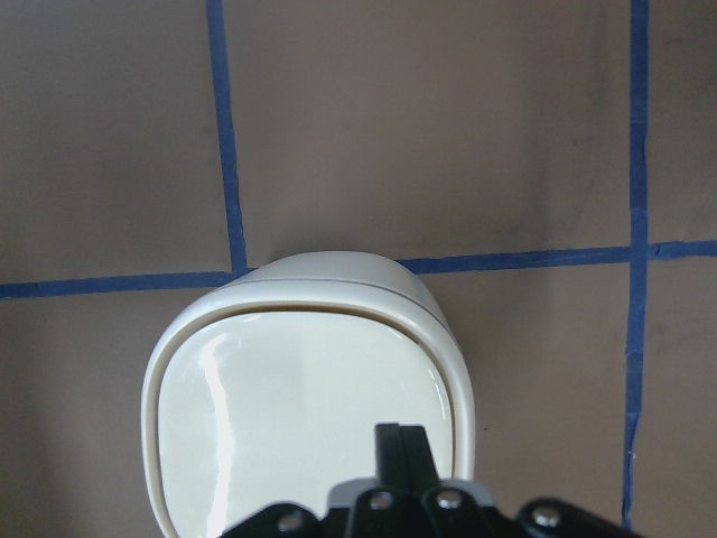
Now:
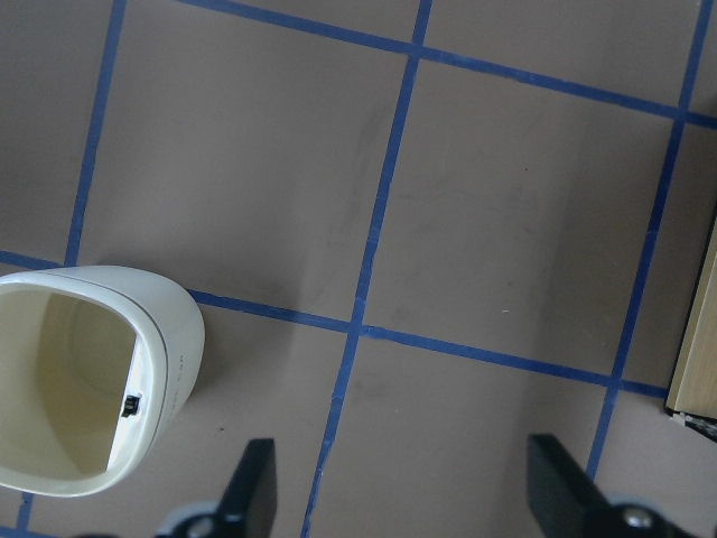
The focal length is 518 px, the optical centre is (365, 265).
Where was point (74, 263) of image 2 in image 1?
[247, 266]
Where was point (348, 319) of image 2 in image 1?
[627, 243]
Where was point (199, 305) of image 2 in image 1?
[420, 276]
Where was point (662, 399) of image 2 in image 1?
out of view
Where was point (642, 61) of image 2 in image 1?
out of view
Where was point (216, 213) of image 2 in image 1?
[408, 147]
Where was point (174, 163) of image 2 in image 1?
[334, 95]
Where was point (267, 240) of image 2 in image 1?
[486, 164]
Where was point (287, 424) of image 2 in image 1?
[571, 403]
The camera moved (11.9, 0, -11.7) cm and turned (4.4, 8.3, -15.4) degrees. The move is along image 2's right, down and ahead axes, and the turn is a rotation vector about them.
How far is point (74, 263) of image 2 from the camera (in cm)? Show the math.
Match in image 1: (247, 266)
Lens distortion: small
Without the rotation = (247, 266) rotated by (-4.4, -8.3, 15.4) degrees = (164, 263)
Disparity in x = 164 - 74 = 90 px
Pixels from centre = 164 - 365 = -201 px
Depth = (focal length * move right - pixels from centre * move ahead) / disparity = (518 * 11.9 - (-201) * (-11.7)) / 90 = (6164.2 - 2351.7) / 90 = 3812.5 / 90 = 42.4 cm
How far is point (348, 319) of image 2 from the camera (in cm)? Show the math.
Match in image 1: (627, 243)
Lens distortion: small
Without the rotation = (627, 243) rotated by (-4.4, -8.3, 15.4) degrees = (532, 339)
Disparity in x = 532 - 348 = 184 px
Pixels from centre = 532 - 365 = 167 px
Depth = (focal length * move right - pixels from centre * move ahead) / disparity = (518 * 11.9 - 167 * (-11.7)) / 184 = (6164.2 - (-1953.9)) / 184 = 8118.1 / 184 = 44.1 cm
